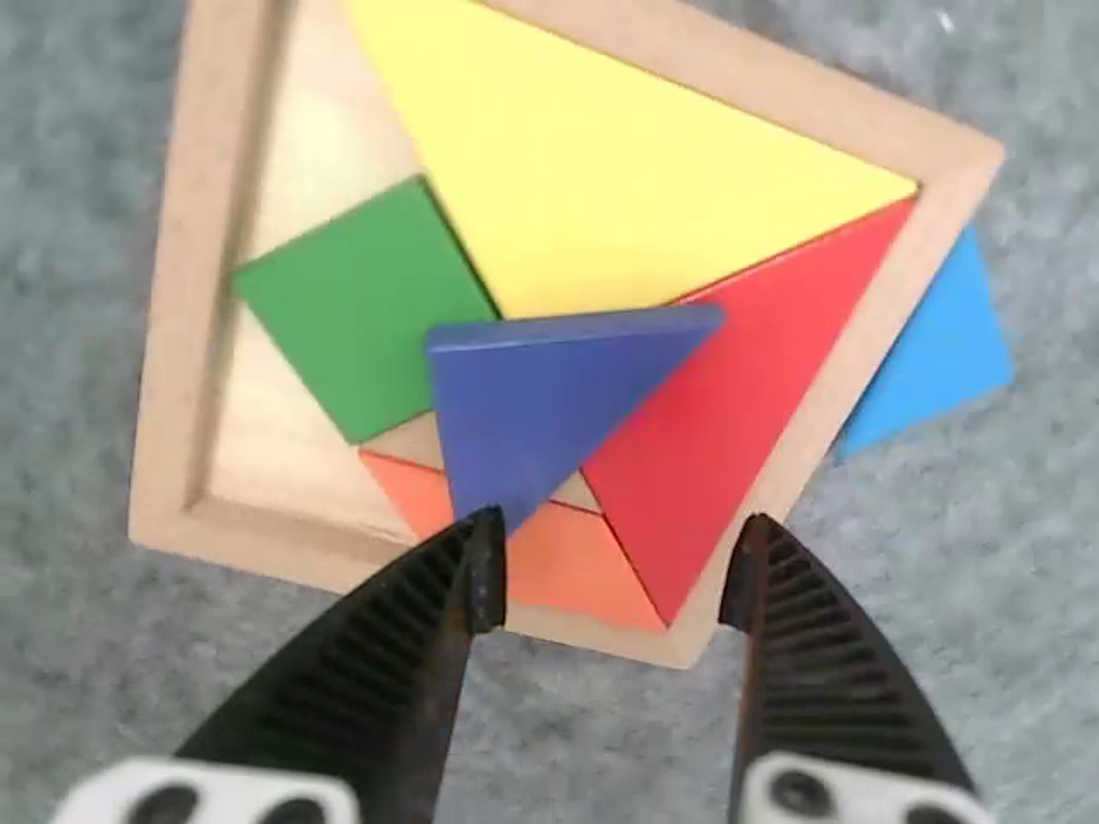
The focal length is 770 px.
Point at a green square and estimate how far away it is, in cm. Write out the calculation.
Position in the image: (352, 318)
Edge pixels: (323, 226), (427, 409)
Size in pixels = sqrt((427 - 323)**2 + (409 - 226)**2) = 210 px
Physical size ~ 3.6 cm
Distance from the camera = focal length * physical size / size in pixels = 770 * 3.6 / 210 = 13.2 cm
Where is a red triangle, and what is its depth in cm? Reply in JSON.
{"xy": [739, 412], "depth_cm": 14.7}
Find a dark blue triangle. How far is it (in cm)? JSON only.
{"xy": [533, 393], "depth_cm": 13.4}
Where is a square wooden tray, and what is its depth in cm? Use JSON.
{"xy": [201, 256], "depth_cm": 12.9}
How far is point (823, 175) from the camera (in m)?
0.126
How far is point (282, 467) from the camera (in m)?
0.157
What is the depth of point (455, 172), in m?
0.124
